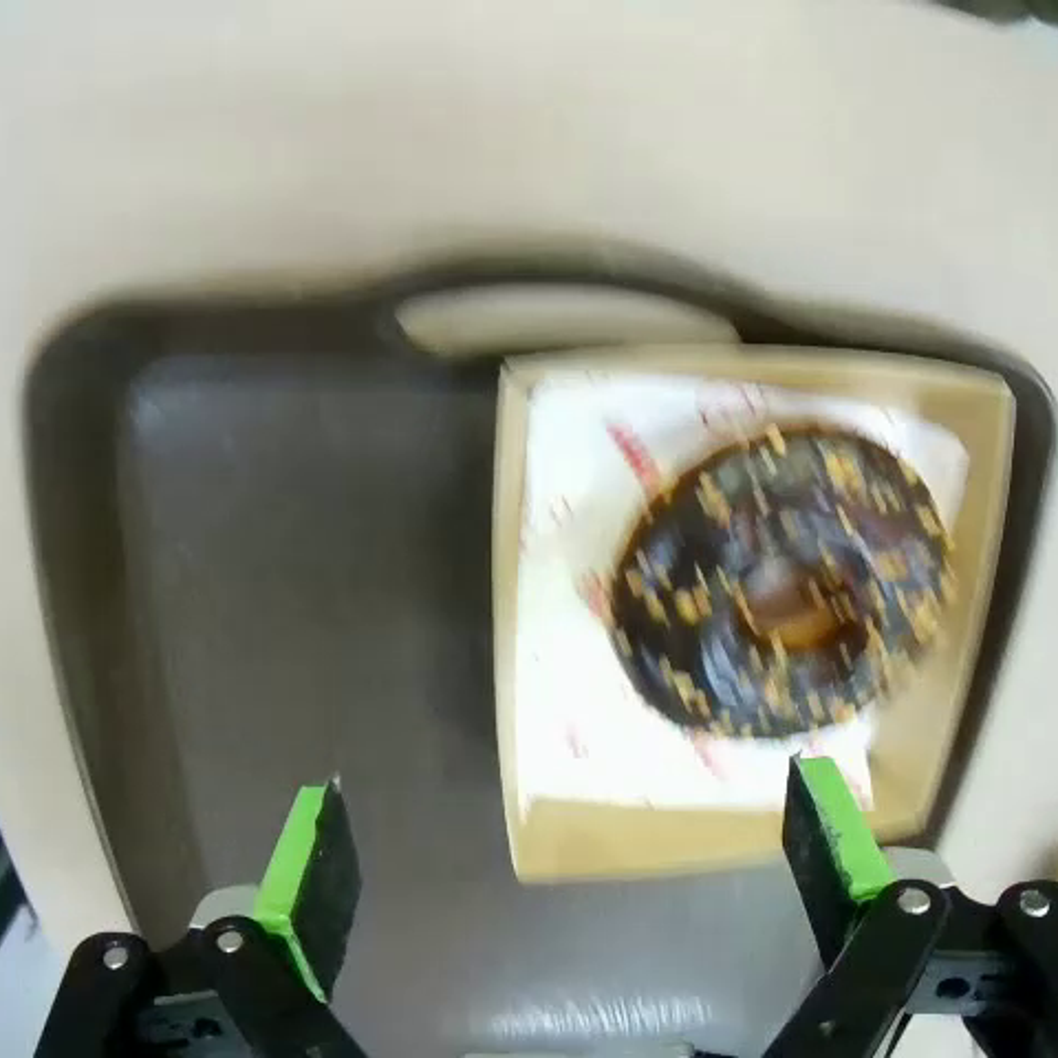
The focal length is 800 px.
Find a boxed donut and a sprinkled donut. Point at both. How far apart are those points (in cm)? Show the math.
Boxed donut: at (728, 585), depth ≈ 19.3 cm
Sprinkled donut: at (781, 578), depth ≈ 19.3 cm
Offset across the image ≈ 1.3 cm
Depth offset = 19.3 - 19.3 = 0.0 cm
Total distance = √(offset across the image² + depth offset²) = √(1.3² + 0.0²) = 1.3 cm
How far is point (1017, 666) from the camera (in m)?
0.266
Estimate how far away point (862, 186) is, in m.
0.202
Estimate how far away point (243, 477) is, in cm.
20.8
